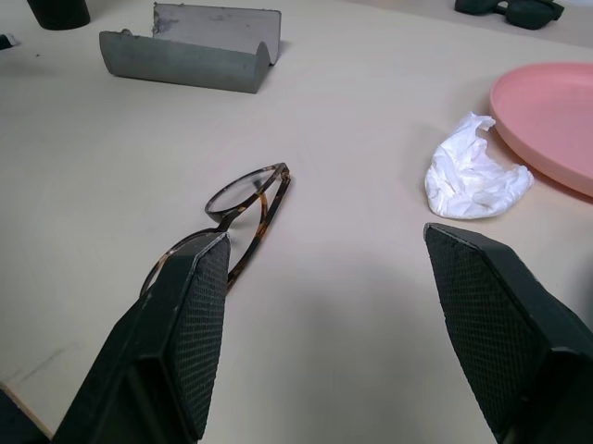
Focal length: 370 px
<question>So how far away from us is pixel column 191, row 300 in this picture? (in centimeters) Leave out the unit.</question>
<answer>7</answer>
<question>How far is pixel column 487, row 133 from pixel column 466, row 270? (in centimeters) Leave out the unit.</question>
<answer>27</answer>
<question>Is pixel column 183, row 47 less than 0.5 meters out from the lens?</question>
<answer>Yep.</answer>
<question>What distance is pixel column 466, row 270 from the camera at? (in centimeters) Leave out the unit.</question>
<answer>8</answer>
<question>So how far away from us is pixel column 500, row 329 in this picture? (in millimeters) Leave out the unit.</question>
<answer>66</answer>
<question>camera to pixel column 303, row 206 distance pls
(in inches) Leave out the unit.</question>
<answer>9</answer>
